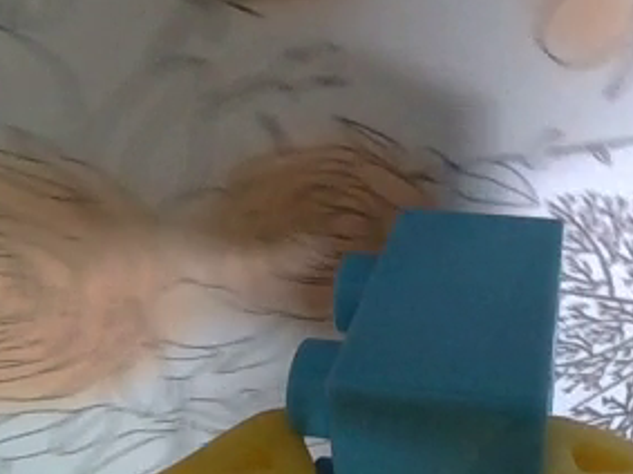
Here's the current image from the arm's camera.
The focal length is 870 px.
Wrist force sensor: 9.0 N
<question>Report the point-to-point distance between the blue brick at (x=439, y=390) and the spot at pixel (x=204, y=135). Don't use digits.</question>
<answer>forty-seven millimetres</answer>
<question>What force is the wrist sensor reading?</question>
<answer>9.0 N</answer>
<question>Can you measure the spot at pixel (x=309, y=106) to the spot at pixel (x=596, y=367)? Don't use digits.</question>
<answer>fifty-nine millimetres</answer>
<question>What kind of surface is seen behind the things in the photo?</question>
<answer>It is a pale surface with dark line drawings and blurry brown patches.</answer>
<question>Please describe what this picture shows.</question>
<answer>A blue toy brick with round studs is close to the camera near yellow gripper fingers, in front of a pale surface with brown patches and dark line drawings.</answer>
<question>From the camera, how far is the spot at pixel (x=204, y=135)? Don't use digits.</question>
<answer>one hundred five millimetres</answer>
<question>What's the camera's distance to the blue brick at (x=439, y=390)? Don't use digits.</question>
<answer>seventy-three millimetres</answer>
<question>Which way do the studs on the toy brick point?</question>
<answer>The studs point toward the left of the picture.</answer>
